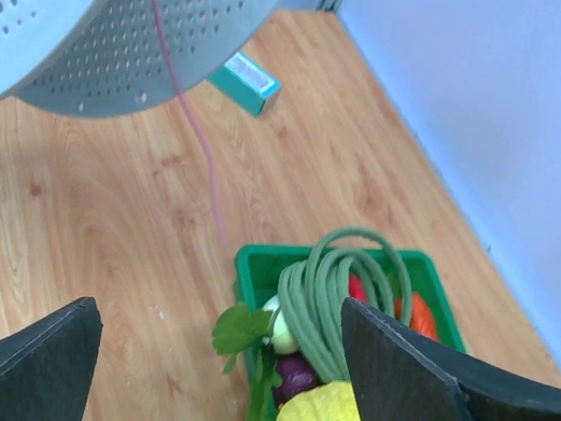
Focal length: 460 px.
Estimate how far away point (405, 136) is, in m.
0.758
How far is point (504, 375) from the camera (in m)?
0.085
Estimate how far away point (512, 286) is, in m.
0.661
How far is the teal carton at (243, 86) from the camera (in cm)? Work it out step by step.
Actual size: about 5.9 cm
Edges: (233, 100), (259, 66)
Apparent size = sqrt((259 - 233)^2 + (100 - 66)^2) = 43 px
Distance from the camera = focal length * actual size / apparent size = 460 * 5.9 / 43 = 63.1 cm
